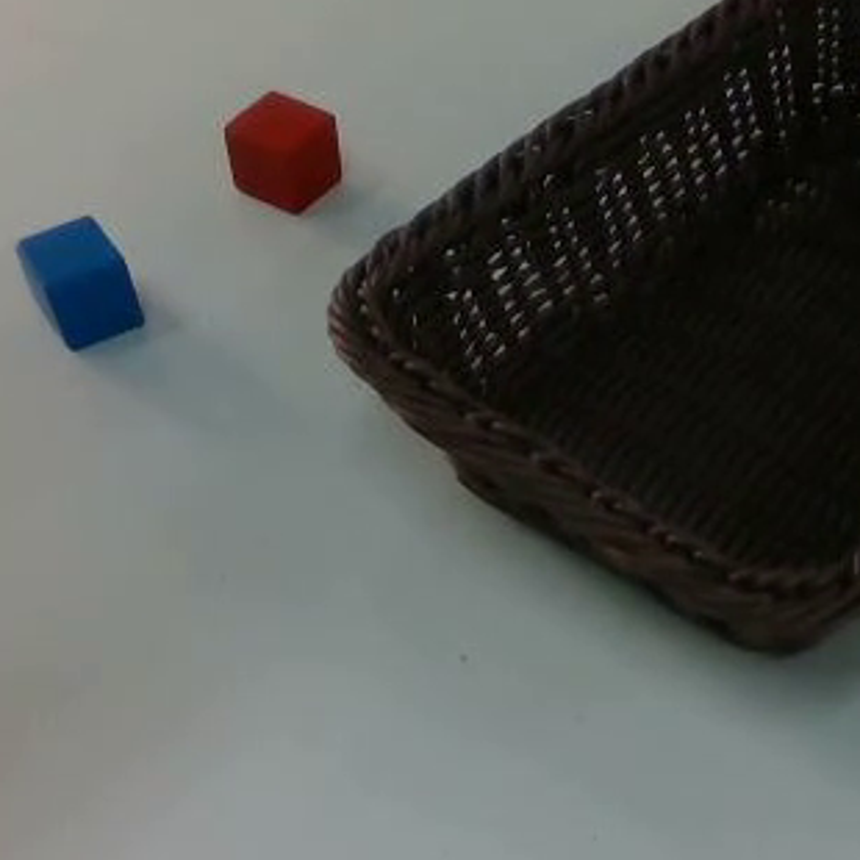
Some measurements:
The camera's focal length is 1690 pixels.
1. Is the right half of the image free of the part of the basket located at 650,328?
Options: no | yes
no
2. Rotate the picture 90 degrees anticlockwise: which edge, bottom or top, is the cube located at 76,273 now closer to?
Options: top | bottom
bottom
